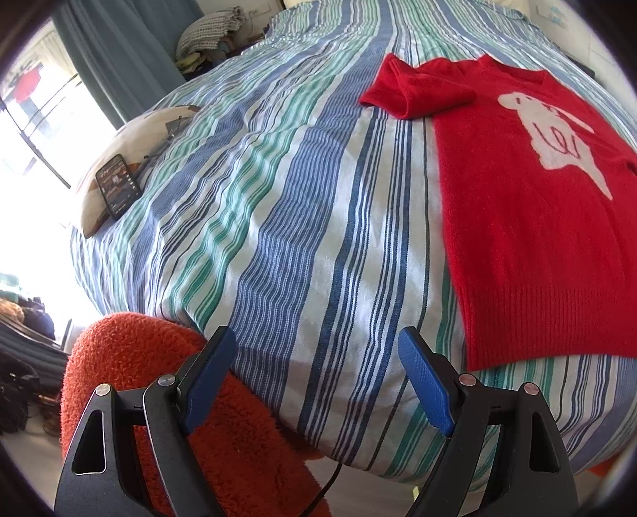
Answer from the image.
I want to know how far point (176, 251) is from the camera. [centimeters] The depth is 21.5 centimeters.
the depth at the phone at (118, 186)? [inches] Its depth is about 13.5 inches.
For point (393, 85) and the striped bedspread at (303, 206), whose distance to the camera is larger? Looks like point (393, 85).
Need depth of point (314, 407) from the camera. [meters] Roughly 0.131 meters from the viewpoint.
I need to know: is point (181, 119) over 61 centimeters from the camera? no
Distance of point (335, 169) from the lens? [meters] Its depth is about 0.207 meters.
